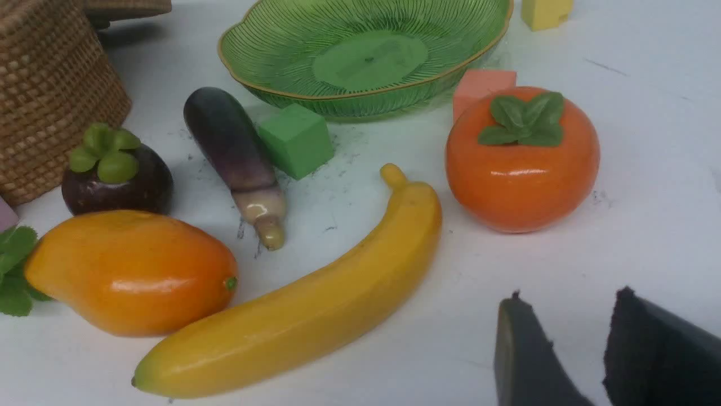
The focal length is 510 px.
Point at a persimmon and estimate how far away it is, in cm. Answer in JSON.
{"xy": [521, 163], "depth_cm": 25.5}
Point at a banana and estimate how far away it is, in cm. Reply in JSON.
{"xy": [305, 305], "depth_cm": 23.0}
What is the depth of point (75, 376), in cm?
26.9
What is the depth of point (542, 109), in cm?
26.8
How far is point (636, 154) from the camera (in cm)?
32.8
